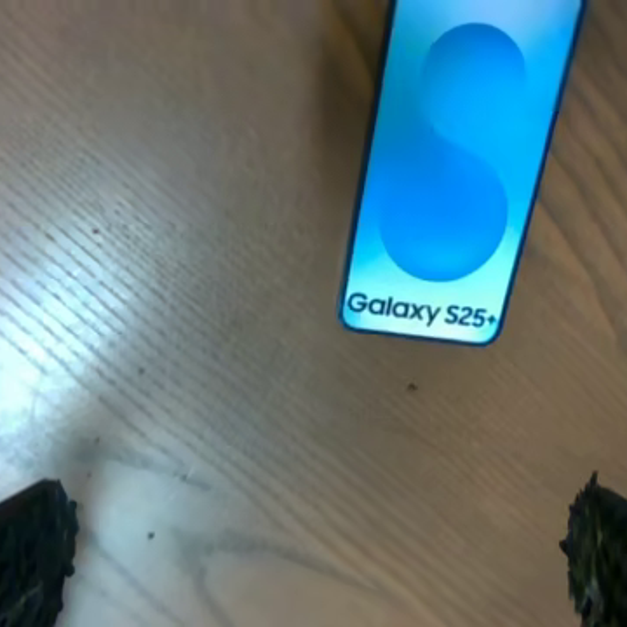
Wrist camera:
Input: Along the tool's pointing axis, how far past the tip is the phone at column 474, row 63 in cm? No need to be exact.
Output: approx. 17 cm
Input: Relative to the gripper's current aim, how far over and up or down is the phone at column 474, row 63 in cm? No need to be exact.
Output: right: 6 cm / up: 6 cm
